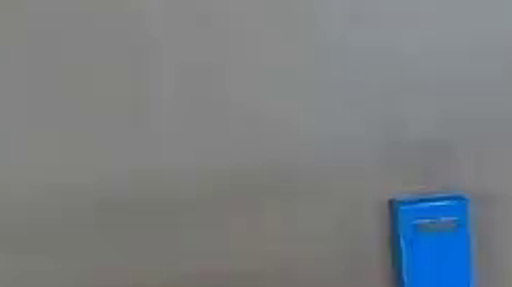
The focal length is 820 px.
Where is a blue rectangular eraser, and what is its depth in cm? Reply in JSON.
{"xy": [430, 224], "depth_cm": 59.5}
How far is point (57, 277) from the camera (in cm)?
62.7
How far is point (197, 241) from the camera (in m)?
0.625
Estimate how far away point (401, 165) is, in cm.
62.0
